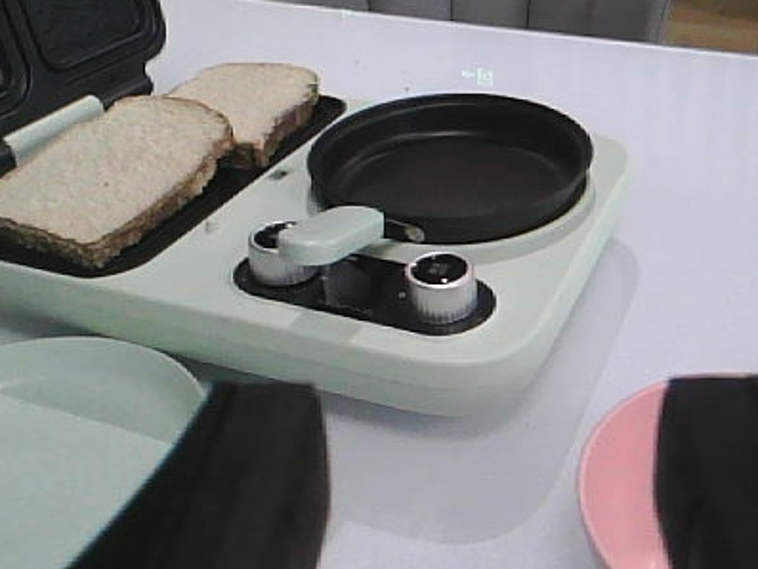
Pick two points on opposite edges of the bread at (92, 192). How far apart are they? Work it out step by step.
True size ≈ 13.3 cm
Opposite edges: (19, 242), (214, 110)
Apparent size = sqrt((214 - 19)^2 + (242 - 110)^2) = 235 px
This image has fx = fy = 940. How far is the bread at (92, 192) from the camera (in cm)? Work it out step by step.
Depth = focal length * true size / apparent size = 940 * 13.3 / 235 = 53.2 cm
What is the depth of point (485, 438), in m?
0.44
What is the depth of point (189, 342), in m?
0.46
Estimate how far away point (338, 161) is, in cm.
56.5
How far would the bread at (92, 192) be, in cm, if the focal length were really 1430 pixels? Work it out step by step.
Depth = focal length * true size / apparent size = 1430 * 13.3 / 235 = 80.9 cm
